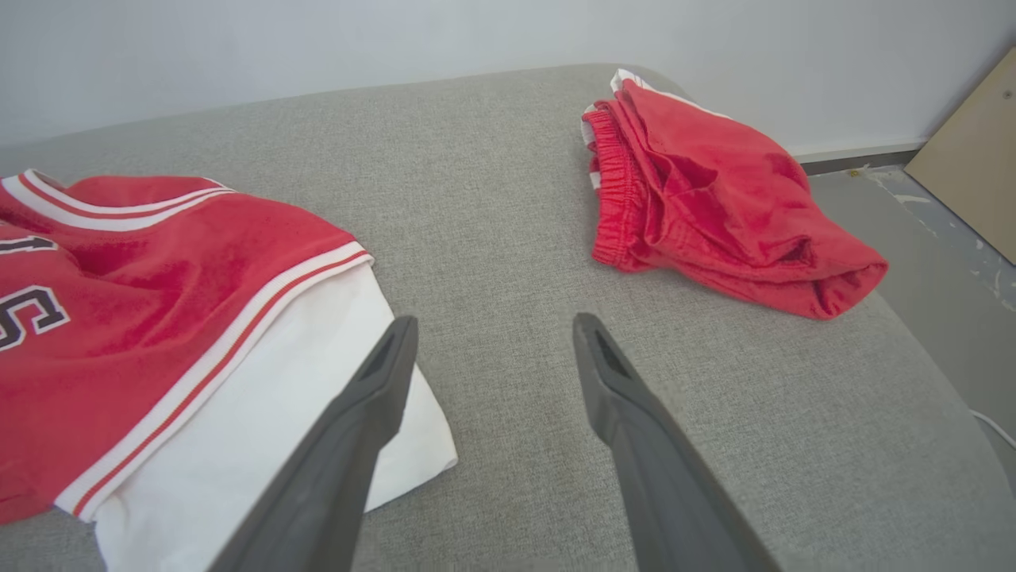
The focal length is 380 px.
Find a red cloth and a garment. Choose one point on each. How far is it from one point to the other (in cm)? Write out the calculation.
Red cloth: pixel (710, 213), depth ≈ 19.6 cm
Garment: pixel (195, 316), depth ≈ 17.6 cm
Offset in the image plane ≈ 25.7 cm
Depth offset = 19.6 - 17.6 = 2.0 cm
Distance = sqrt(offset in the image plane^2 + depth offset^2) = sqrt(25.7^2 + 2.0^2) = 25.8 cm
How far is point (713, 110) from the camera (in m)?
0.61
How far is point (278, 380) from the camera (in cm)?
17.9
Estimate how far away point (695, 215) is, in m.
0.20
